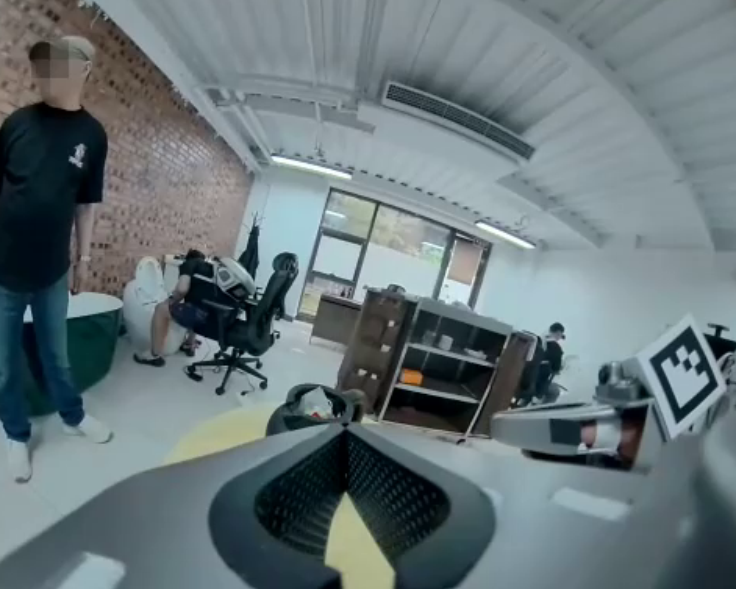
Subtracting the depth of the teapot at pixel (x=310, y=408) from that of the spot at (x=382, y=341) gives 3.9 feet.
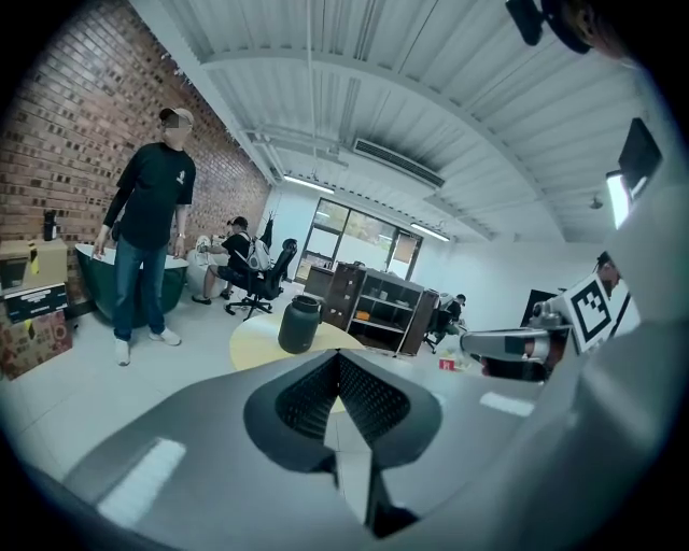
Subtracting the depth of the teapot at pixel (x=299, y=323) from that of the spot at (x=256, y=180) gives 8.8 feet.
